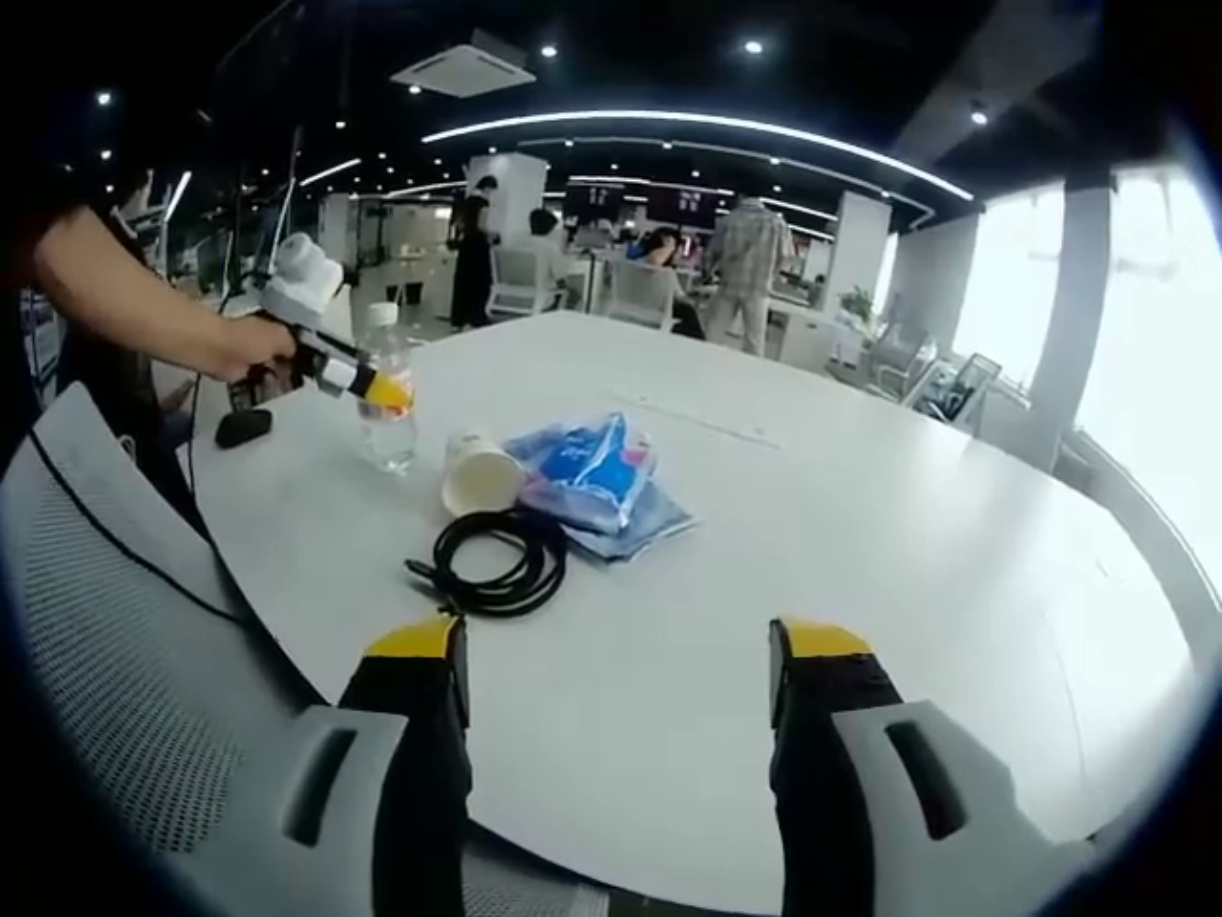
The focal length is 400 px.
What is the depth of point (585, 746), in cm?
18.6
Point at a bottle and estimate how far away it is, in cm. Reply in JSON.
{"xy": [388, 425], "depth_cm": 34.8}
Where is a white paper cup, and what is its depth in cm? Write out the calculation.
Location: (482, 482)
Edge pixels: (445, 474), (524, 474)
Apparent span = 524 - 445 = 79 px
Real span ≈ 7.2 cm
Depth = focal length * real span / apparent span = 400 * 7.2 / 79 = 36.5 cm
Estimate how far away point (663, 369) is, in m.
0.84
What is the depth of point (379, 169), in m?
4.34
